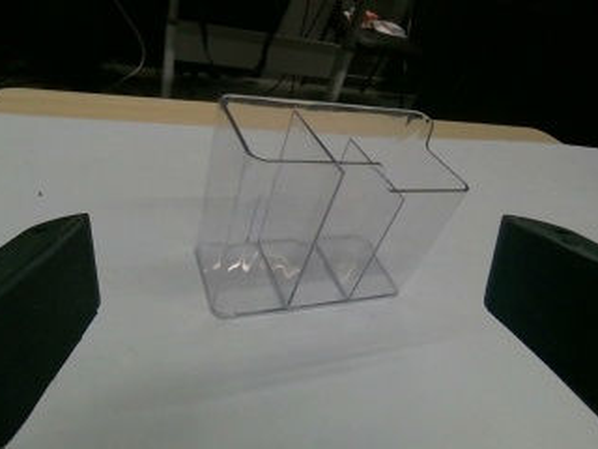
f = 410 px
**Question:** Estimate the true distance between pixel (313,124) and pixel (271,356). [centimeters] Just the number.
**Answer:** 12.8

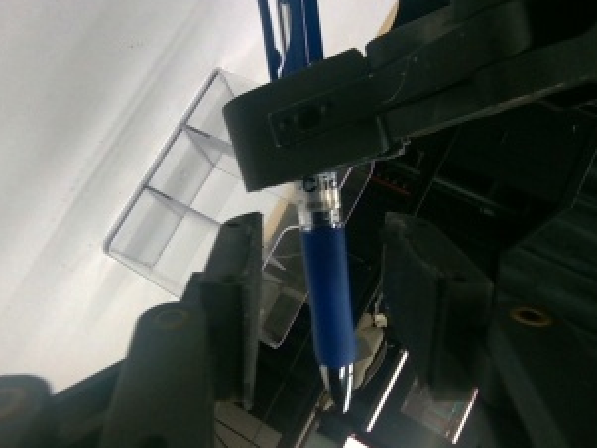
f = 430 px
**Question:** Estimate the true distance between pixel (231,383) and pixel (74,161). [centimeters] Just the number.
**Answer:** 15.0

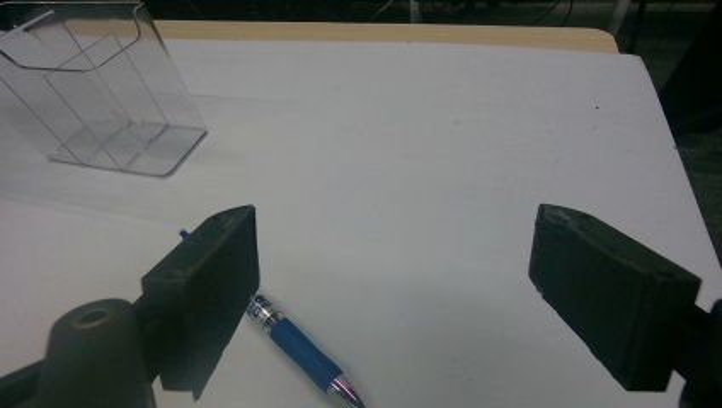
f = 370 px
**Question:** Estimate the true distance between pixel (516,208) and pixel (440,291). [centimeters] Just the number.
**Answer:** 7.2

